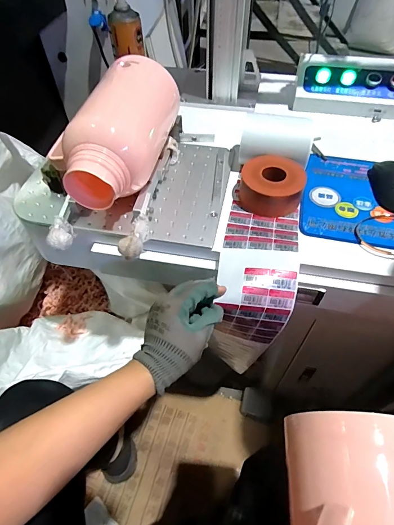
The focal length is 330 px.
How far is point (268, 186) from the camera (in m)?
0.491
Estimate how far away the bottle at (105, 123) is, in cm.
50.2
